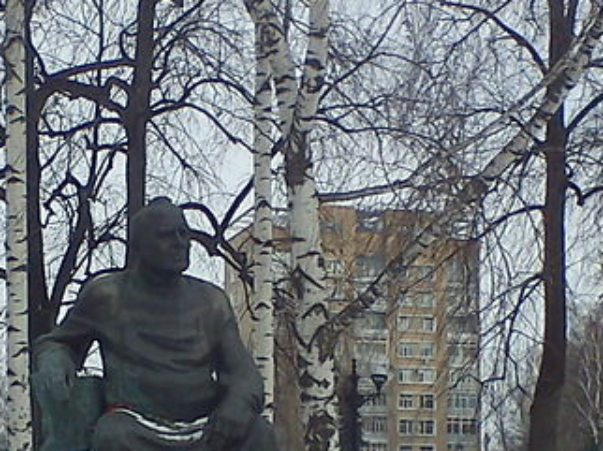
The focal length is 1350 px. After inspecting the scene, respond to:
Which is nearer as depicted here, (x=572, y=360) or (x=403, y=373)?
(x=572, y=360)

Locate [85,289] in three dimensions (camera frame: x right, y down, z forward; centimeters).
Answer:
(-128, 37, 792)

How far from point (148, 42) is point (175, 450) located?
36.7 feet

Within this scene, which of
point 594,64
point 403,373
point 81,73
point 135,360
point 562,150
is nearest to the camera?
point 135,360

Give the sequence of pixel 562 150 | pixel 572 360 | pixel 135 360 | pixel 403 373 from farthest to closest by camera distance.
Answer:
pixel 403 373 → pixel 572 360 → pixel 562 150 → pixel 135 360

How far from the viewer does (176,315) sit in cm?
790

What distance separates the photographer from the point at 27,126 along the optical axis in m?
15.6

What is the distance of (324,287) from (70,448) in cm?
625

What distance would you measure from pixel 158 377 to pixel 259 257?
247 inches

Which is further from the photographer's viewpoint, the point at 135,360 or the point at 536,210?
the point at 536,210

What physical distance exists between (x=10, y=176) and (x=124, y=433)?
807 cm

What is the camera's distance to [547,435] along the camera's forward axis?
1839cm

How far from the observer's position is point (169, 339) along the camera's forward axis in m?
7.81

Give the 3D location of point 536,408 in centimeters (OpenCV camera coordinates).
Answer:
(314, 247, 1826)

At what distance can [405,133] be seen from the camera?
14.1 meters

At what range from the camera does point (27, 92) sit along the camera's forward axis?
15.6 m

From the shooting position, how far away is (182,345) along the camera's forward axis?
7814mm

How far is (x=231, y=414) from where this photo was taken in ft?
24.0

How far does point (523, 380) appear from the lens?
1945 centimetres

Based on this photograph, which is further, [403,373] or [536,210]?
[403,373]

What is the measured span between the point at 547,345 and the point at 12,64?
809 cm

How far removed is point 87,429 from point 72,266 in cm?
1222

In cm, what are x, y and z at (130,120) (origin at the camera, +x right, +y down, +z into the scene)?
(-223, -136, 1761)
